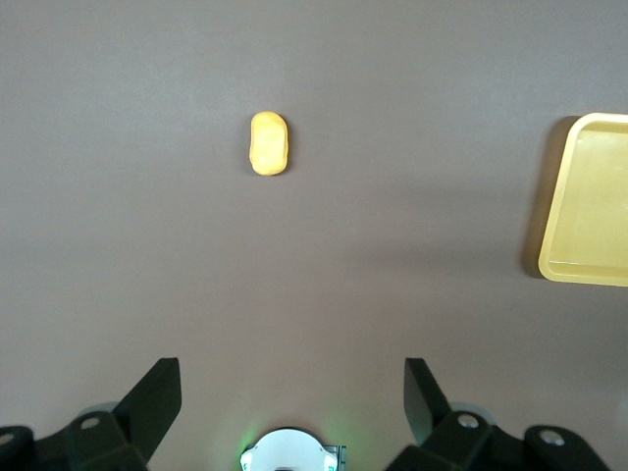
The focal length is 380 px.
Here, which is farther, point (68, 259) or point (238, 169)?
point (68, 259)

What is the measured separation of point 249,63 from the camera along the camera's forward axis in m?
0.568

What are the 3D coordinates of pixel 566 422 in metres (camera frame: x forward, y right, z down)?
(0.695, 0.460, 0.337)

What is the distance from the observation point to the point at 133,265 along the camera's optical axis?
651 millimetres

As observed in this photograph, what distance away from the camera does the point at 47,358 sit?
0.703 m

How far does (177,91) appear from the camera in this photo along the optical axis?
0.580 m

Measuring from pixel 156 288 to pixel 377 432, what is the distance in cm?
48.5

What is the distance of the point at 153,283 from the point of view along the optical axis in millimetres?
658

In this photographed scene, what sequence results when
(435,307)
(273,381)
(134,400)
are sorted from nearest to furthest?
(134,400), (435,307), (273,381)

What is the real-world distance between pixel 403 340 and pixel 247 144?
424mm

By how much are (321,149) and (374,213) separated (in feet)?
0.435

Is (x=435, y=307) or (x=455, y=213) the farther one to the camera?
(x=435, y=307)

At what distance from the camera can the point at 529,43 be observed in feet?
1.804

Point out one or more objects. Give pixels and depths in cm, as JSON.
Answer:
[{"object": "potato", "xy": [269, 142], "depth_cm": 54.2}]

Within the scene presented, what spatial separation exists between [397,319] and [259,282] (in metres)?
0.247

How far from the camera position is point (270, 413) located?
71.4cm

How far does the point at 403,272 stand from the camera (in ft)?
2.096

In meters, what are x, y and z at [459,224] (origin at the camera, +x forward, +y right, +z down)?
(0.617, 0.232, -0.025)
